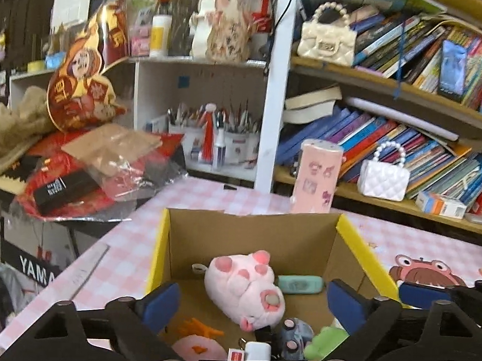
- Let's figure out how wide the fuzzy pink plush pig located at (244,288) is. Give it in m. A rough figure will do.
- 0.08 meters
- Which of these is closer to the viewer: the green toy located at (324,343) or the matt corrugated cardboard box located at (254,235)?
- the green toy
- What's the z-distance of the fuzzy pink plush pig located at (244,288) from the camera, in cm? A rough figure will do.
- 31 centimeters
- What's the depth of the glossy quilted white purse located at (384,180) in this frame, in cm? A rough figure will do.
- 63 centimeters
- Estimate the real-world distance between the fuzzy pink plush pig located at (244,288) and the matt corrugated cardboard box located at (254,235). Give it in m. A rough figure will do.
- 0.08 meters
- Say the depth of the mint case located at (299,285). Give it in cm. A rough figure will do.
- 39 centimeters
